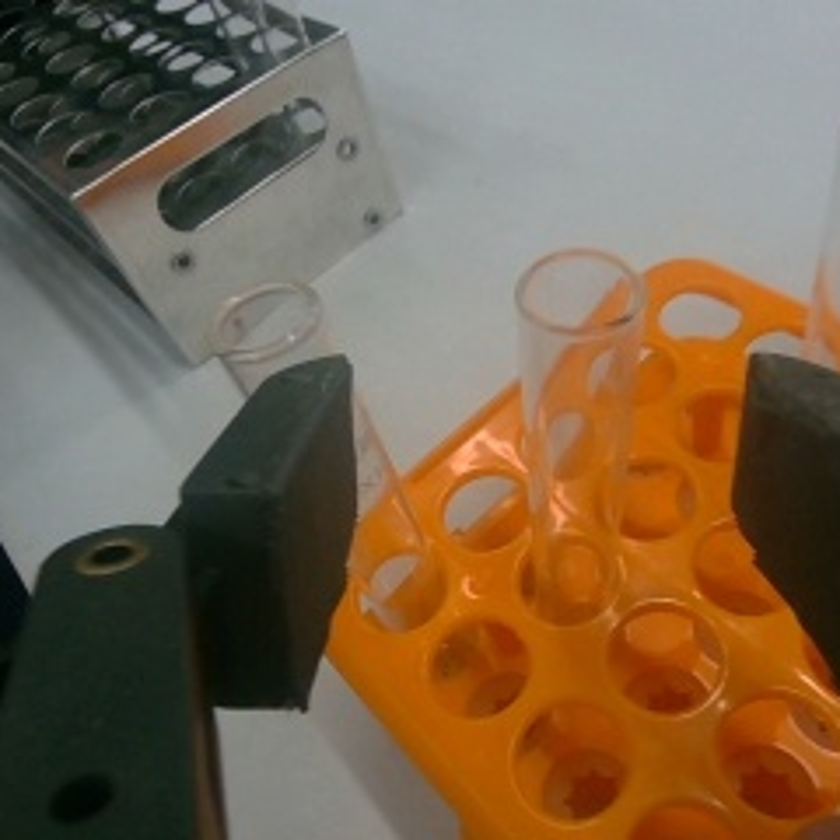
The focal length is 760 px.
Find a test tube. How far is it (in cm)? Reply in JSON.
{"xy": [579, 295], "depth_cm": 9.2}
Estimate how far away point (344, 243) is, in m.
0.286
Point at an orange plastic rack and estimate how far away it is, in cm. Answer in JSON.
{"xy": [645, 726], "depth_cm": 12.0}
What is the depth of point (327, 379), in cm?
9.0
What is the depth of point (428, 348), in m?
0.251
